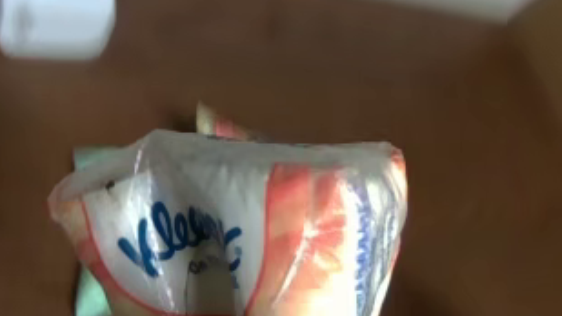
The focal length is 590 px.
In camera coordinates, the Kleenex tissue pack at column 237, row 246 has a depth of 78mm.
Looking through the camera, the spot at column 295, row 235 is about 75mm away.
The nearer to the camera, of the spot at column 413, row 19 and the spot at column 371, row 91, is the spot at column 371, row 91.
Between the spot at column 53, row 113 and the spot at column 504, row 211, the nearer to the camera turns out to be the spot at column 53, row 113.
The estimated depth of the spot at column 97, row 75 from the camera is 500mm.
